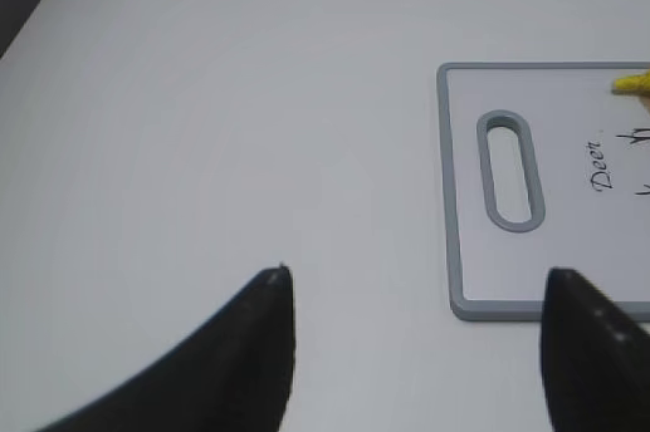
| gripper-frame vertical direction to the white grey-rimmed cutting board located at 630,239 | down |
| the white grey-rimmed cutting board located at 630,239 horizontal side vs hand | right |
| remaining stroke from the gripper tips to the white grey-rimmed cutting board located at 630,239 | 10.2 inches |
